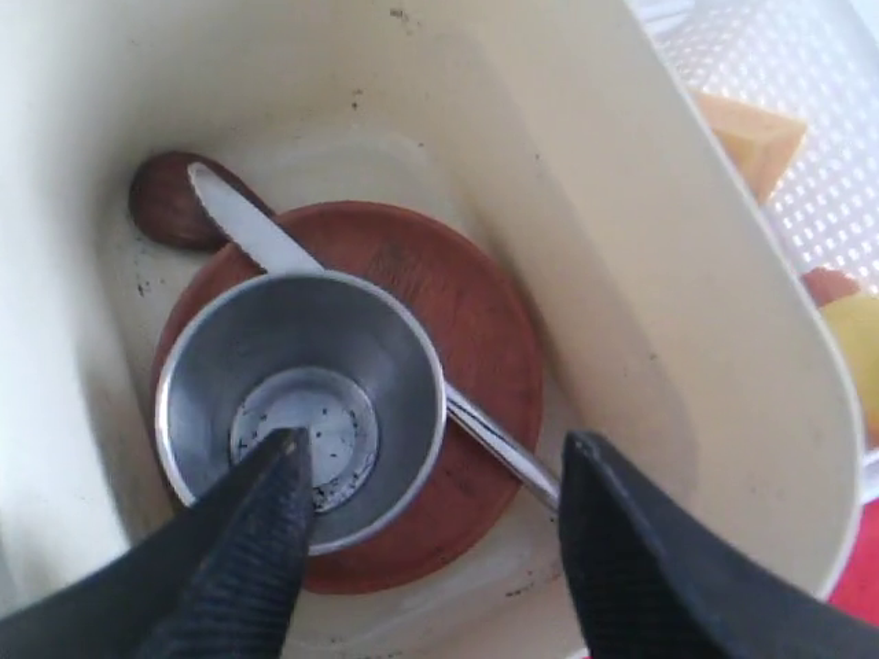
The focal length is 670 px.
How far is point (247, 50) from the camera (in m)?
0.27
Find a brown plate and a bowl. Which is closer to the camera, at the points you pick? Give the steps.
Brown plate: pixel (456, 291), depth ≈ 27.7 cm
Bowl: pixel (316, 350), depth ≈ 24.4 cm
Compare the depths: 24.4 < 27.7
Closer: bowl
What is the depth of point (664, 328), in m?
0.21
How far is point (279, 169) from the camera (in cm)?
30.9
